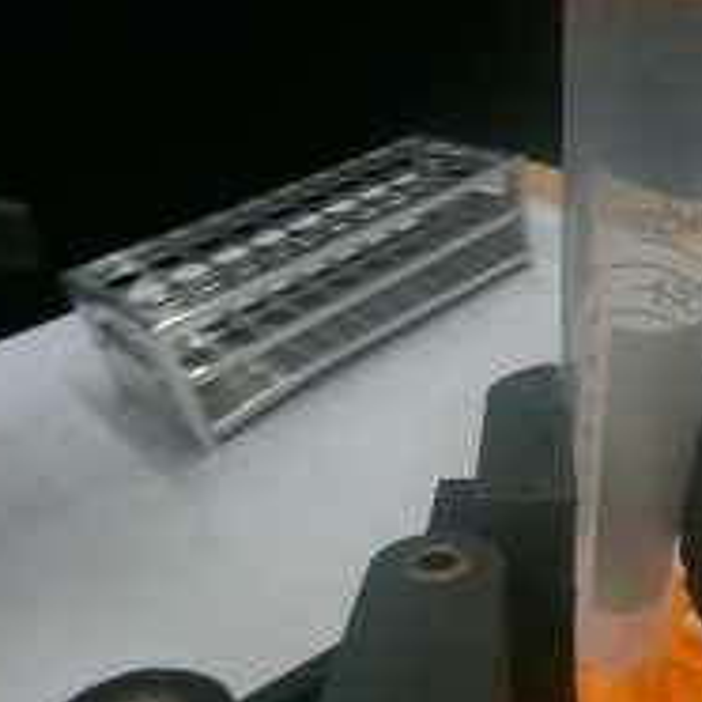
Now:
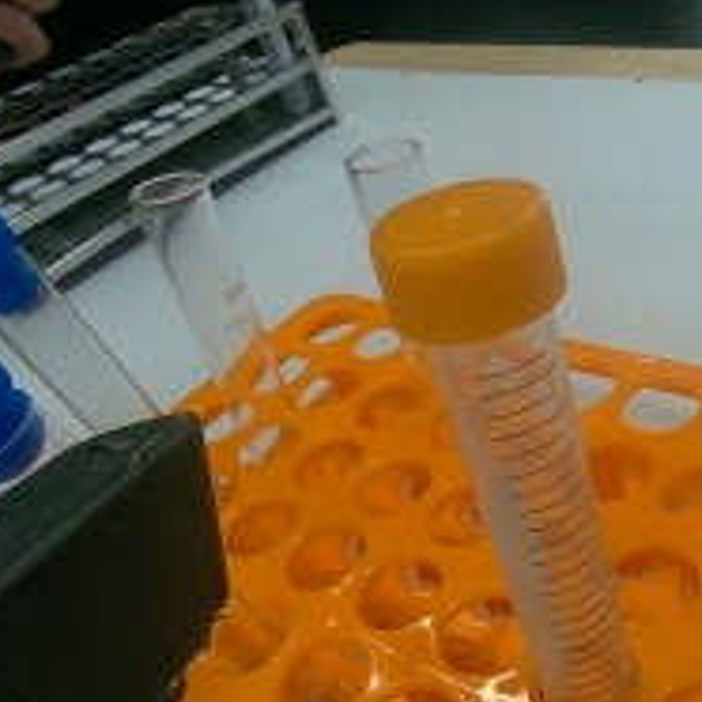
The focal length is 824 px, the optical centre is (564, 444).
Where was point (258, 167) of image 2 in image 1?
[451, 307]
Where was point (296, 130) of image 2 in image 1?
[494, 271]
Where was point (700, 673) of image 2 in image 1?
out of view
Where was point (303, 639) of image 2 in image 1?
out of view
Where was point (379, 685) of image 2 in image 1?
out of view
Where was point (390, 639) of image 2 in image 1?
out of view
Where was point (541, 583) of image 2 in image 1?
out of view
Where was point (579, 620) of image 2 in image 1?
out of view
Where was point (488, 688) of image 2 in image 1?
out of view
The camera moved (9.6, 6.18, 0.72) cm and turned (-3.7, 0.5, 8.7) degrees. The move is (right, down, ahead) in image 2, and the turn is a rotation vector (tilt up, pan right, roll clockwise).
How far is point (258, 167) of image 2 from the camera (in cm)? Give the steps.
In image 1: (451, 307)
Lens distortion: small
Without the rotation = (451, 307) rotated by (3.7, -0.5, -8.7) degrees = (418, 271)
Disparity in x = 418 − 258 = 160 px
Pixels from centre = 418 − 564 = -146 px
Depth = (focal length × move right − pixels from centre × move ahead) / disparity = (824 × 9.6 − (-146) × 0.72) / 160 = (7910.4 − (-105.12)) / 160 = 8015.52 / 160 = 50.1 cm
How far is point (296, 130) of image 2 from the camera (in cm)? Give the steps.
In image 1: (494, 271)
Lens distortion: small
Without the rotation = (494, 271) rotated by (3.7, -0.5, -8.7) degrees = (456, 228)
Disparity in x = 456 − 296 = 160 px
Pixels from centre = 456 − 564 = -108 px
Depth = (focal length × move right − pixels from centre × move ahead) / disparity = (824 × 9.6 − (-108) × 0.72) / 160 = (7910.4 − (-77.76)) / 160 = 7988.16 / 160 = 49.9 cm
